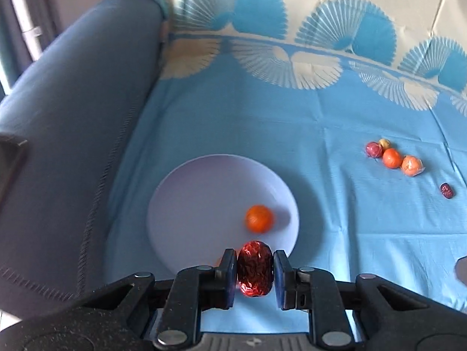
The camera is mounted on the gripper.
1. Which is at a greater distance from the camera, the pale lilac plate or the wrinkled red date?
the pale lilac plate
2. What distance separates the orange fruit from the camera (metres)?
0.354 m
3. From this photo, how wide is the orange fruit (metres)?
0.039 m
